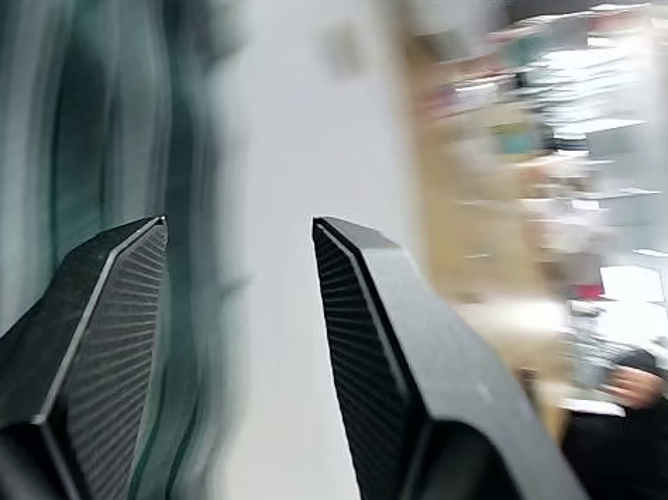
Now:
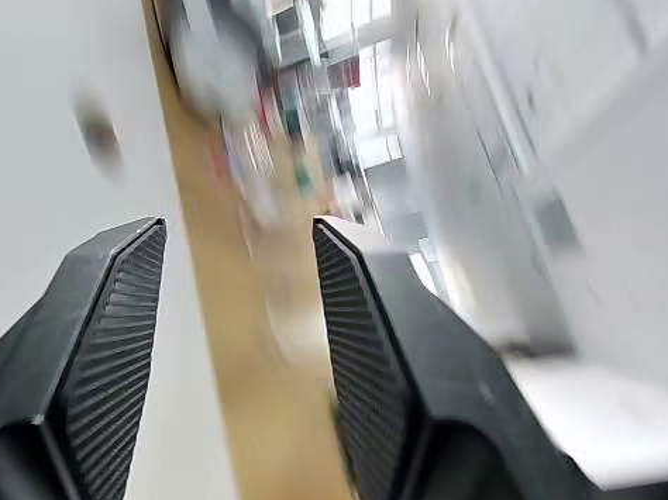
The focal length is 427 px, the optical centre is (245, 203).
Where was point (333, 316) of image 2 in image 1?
on the gripper
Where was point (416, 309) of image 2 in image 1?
on the gripper
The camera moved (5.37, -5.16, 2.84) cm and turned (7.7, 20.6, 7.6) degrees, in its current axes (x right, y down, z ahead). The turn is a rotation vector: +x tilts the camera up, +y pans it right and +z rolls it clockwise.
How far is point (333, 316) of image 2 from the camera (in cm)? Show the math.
In image 1: it moves with the camera, so can't triangulate
Depth ≈ 8.6 cm
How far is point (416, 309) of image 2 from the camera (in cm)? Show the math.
In image 1: it moves with the camera, so can't triangulate
Depth ≈ 6.4 cm
